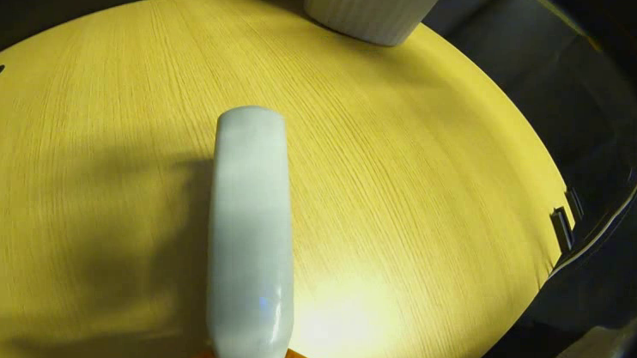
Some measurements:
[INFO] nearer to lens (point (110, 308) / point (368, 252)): point (110, 308)
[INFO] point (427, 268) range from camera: 0.196 m
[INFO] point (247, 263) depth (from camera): 0.090 m
